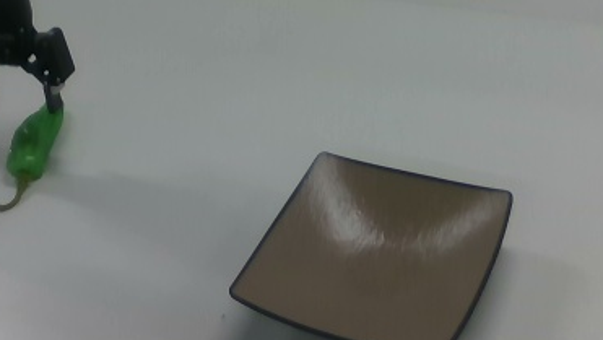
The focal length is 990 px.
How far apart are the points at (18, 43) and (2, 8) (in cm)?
5.2
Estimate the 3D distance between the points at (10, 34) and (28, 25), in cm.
2.3
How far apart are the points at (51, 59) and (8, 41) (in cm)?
5.5
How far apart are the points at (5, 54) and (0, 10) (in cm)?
6.3
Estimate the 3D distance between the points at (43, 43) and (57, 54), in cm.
2.3
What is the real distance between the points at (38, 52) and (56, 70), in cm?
4.4
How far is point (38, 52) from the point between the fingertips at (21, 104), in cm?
7.6
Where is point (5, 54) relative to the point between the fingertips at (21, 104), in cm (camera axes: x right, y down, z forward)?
-0.6, -6.1, -5.8
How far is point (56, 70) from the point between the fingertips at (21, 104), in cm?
9.3
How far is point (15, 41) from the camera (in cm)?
112.0
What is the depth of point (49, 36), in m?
1.11
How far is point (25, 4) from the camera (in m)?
1.11
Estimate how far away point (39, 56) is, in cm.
114.7
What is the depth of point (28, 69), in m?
1.13
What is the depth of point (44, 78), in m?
1.13
